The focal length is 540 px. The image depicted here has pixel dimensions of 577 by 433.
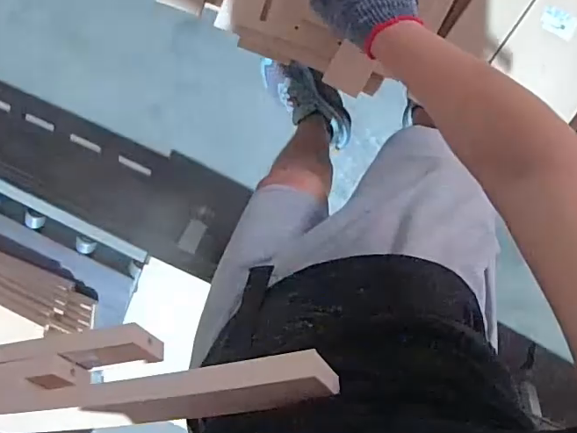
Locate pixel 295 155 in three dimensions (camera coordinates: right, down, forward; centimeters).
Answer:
(1.5, -12.6, 111.3)

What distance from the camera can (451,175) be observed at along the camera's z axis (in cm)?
60.1

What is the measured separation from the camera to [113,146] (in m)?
1.509

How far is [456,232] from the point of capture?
1.754 ft

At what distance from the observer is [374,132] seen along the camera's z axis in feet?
4.786

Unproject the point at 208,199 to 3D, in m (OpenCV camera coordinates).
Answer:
(-0.227, -0.051, 1.540)

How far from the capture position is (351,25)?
21.82 inches

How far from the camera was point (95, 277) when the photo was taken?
135.8cm

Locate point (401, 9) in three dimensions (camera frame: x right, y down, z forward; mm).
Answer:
(117, -221, 533)

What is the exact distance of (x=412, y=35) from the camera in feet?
1.588

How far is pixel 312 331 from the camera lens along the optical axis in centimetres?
44.4

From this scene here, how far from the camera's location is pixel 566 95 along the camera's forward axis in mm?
808
